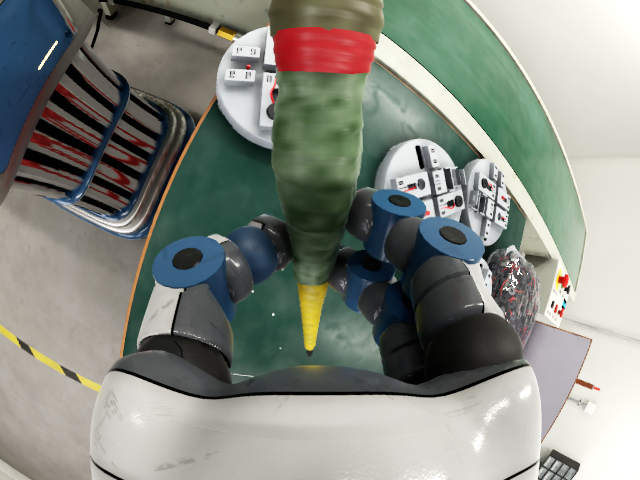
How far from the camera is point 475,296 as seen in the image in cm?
5.1

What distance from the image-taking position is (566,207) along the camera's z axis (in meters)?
0.565

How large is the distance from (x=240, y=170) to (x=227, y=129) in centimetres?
3.8

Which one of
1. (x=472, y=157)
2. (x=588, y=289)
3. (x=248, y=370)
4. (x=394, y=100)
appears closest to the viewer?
(x=248, y=370)

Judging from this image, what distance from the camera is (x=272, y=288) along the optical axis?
0.735ft

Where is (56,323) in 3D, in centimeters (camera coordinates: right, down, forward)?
(-112.5, 35.7, 62.8)

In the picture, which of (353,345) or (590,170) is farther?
(590,170)

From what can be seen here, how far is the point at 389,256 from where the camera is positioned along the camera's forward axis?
3.40 inches

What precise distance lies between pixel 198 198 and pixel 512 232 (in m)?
0.500

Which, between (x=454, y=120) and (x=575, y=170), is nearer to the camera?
(x=454, y=120)

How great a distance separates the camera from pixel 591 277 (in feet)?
3.817

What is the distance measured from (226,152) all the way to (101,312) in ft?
3.344

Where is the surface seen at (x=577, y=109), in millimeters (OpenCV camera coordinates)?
(1971, -999, 1043)

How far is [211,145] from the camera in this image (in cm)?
19.0

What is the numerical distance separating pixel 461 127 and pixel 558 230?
58.3 cm

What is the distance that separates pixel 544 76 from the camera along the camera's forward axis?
3.391ft

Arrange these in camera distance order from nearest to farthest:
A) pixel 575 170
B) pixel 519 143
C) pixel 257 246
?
pixel 257 246 < pixel 519 143 < pixel 575 170

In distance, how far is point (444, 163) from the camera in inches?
10.59

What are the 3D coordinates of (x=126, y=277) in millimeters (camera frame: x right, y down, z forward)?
(-732, 142, 767)

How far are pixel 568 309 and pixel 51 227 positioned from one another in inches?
123.90

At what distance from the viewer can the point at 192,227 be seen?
19.2 cm

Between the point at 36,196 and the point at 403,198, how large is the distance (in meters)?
1.277
